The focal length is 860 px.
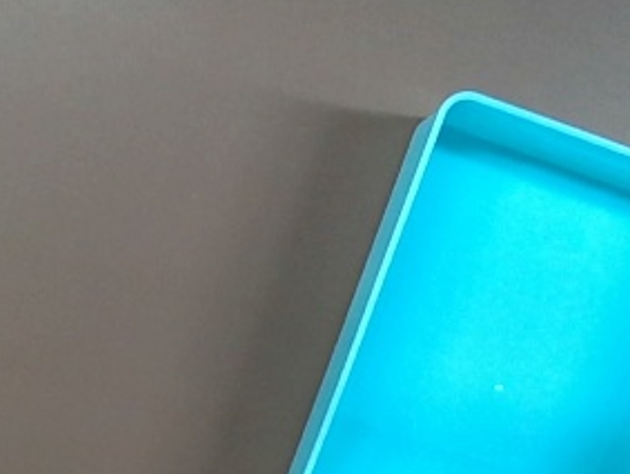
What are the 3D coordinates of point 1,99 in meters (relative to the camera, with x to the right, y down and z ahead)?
(-0.194, -0.084, 0.530)

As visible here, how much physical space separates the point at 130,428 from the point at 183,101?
21.5 centimetres

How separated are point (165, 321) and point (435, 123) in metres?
0.216

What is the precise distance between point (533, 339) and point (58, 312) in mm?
309

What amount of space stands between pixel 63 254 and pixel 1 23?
144mm

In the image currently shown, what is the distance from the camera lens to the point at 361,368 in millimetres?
564

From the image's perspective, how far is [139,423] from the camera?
21.92 inches

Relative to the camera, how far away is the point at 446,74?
1.801 ft

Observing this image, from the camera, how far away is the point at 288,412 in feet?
1.849

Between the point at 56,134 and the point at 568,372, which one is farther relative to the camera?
the point at 568,372

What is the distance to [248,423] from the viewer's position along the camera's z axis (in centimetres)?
56.2

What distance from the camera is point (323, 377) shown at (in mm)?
561

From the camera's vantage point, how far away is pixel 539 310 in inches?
22.37

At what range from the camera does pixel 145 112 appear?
1.764ft

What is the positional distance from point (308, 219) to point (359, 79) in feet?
0.297

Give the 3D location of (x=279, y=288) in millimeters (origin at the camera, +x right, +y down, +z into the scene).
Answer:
(-24, 34, 555)

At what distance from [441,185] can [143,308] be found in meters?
0.204

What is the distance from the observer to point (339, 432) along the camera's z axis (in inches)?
22.33

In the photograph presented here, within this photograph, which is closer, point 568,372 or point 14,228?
point 14,228

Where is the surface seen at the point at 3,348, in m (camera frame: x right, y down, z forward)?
(-0.204, 0.073, 0.545)
